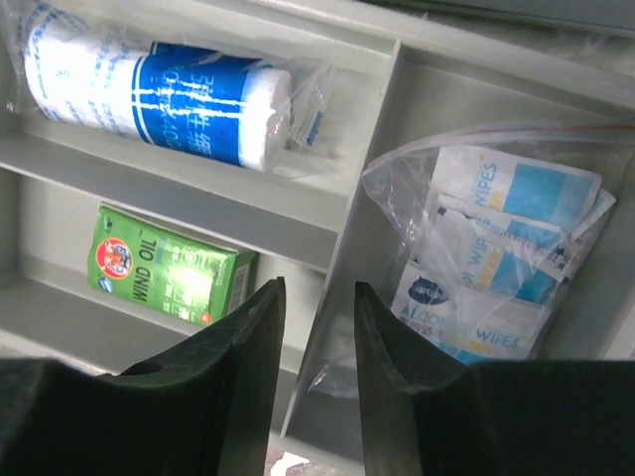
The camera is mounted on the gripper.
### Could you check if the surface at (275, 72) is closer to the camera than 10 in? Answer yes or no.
yes

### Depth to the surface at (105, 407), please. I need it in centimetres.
Roughly 4.0 cm.

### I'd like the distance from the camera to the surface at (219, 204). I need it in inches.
Estimated at 6.3 in.

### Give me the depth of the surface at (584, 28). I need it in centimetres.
11.7 cm, roughly.

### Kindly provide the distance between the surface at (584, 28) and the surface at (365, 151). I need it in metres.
About 0.072 m apart.

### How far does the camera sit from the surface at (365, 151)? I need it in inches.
Maybe 4.5 in.

